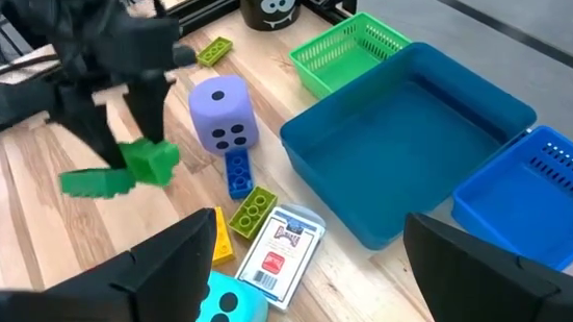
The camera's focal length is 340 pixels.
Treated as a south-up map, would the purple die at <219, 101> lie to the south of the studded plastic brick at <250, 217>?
yes
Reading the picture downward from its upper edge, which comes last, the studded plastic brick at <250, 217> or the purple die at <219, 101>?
the studded plastic brick
